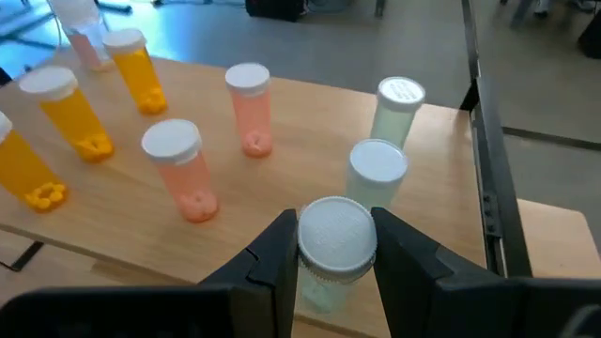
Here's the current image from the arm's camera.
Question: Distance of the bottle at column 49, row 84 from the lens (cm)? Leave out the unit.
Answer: 16.9

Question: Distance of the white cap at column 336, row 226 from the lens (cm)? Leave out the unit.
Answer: 9.5

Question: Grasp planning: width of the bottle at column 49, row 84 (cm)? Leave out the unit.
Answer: 2.4

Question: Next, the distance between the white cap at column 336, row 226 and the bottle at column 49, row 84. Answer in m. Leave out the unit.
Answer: 0.183

